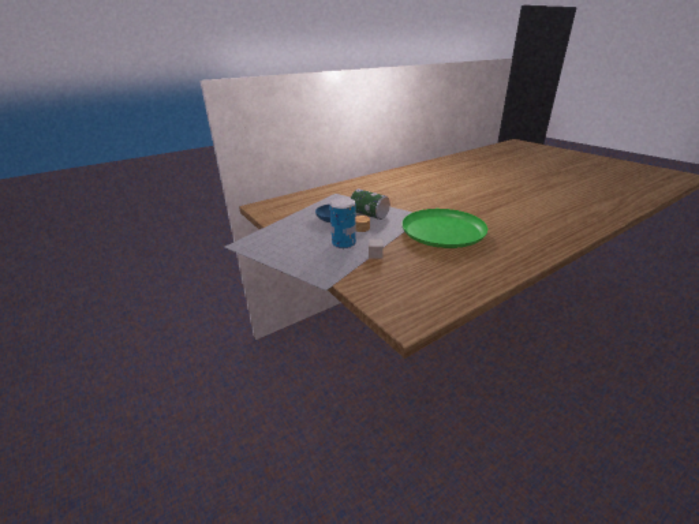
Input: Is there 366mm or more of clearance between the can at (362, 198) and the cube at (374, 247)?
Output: Nope.
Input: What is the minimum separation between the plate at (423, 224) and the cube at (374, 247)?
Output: Approximately 89mm.
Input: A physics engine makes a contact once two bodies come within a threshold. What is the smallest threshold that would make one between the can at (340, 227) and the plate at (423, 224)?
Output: Approximately 136mm.
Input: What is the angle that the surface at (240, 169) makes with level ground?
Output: Approximately 90 deg.
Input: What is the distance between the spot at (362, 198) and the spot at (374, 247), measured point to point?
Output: Approximately 263mm.
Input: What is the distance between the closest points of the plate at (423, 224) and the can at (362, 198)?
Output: Approximately 73mm.
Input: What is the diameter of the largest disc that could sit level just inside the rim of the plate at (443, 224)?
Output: Approximately 232mm.
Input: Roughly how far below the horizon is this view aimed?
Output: Approximately 31 deg.
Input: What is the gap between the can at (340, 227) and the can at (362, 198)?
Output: Approximately 128mm.
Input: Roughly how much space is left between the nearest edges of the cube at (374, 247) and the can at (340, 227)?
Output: Approximately 50mm.
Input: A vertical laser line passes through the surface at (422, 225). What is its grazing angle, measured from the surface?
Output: Approximately 89 deg.
